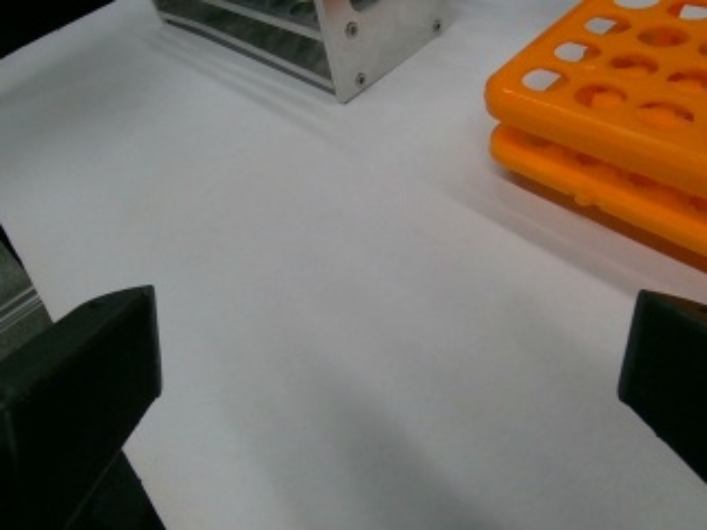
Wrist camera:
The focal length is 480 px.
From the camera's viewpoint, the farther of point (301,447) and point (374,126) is point (374,126).
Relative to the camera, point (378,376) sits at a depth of 18 cm.
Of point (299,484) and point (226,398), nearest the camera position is point (299,484).
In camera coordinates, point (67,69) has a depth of 40 cm.
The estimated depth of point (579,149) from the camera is 18 cm.
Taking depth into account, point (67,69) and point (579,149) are 42 cm apart.
